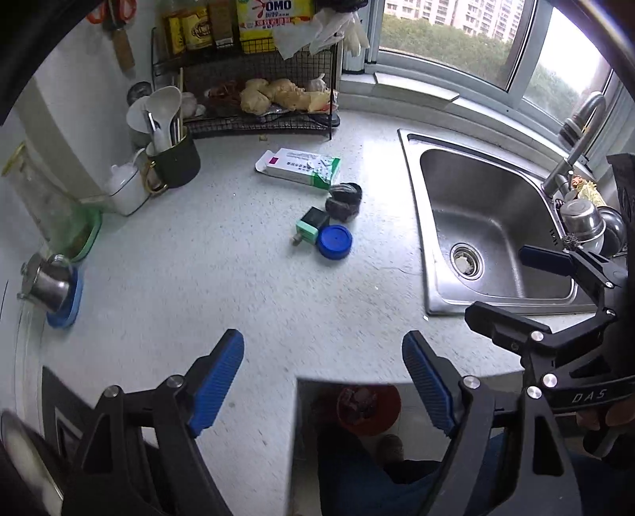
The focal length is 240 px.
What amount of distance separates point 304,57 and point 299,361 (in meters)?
0.557

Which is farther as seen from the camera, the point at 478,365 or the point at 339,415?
the point at 339,415

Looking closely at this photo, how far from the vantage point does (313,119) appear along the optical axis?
41.1 cm

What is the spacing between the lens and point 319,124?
1.370ft

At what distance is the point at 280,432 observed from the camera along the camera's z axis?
0.225 m

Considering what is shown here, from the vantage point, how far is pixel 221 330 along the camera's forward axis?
277 mm

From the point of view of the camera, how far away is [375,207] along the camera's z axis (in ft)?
1.197

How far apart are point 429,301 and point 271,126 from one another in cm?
42.3

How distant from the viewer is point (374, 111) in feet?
1.654

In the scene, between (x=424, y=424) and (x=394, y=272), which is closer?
(x=394, y=272)

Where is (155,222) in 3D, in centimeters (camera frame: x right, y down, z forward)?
(-28.6, -7.5, 35.3)

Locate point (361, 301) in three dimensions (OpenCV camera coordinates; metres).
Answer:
(0.049, 0.043, 0.297)

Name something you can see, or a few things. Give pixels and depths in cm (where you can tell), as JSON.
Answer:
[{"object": "wire rack", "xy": [258, 119]}, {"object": "table", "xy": [222, 286], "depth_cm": 30.3}, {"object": "red bin", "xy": [368, 409], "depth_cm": 80.3}, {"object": "dark crumpled wad", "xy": [343, 201], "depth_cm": 32.2}, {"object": "round blue lid", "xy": [334, 241], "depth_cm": 31.3}]

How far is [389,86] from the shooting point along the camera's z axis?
1.446 ft

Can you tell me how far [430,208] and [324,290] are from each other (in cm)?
22.1

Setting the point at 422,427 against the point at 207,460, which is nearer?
the point at 207,460

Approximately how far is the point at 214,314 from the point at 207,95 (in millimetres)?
475

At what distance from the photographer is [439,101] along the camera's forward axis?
45.0 centimetres
